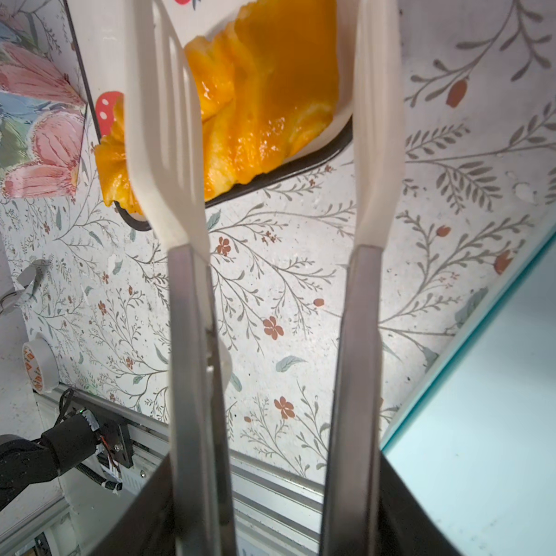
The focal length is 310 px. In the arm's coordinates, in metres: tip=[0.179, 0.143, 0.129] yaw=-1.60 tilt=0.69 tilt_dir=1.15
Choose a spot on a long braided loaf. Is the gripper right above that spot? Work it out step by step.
Long braided loaf: at (268, 97)
Going straight down, the gripper lands at: (391, 323)
Gap right in the picture ≈ -0.051 m
Gap up in the picture ≈ 0.114 m
Picture right, in the arm's axes = (cos(yaw), sin(yaw)) = (cos(-1.60), sin(-1.60)) = (-0.029, -1.000)
Picture up, in the arm's axes = (-sin(yaw), cos(yaw)) = (1.000, -0.029)
Move = gap right × picture right + gap up × picture up = -0.051 × (-0.029, -1.000) + 0.114 × (1.000, -0.029) = (0.115, 0.048) m
Goal = tip + move = (0.179, 0.143) + (0.115, 0.048) = (0.294, 0.191) m
Distance to move = √(0.115² + 0.048²) = 0.125 m
Lined up (within 0.02 m)? 0.125 ≥ 0.02, so no
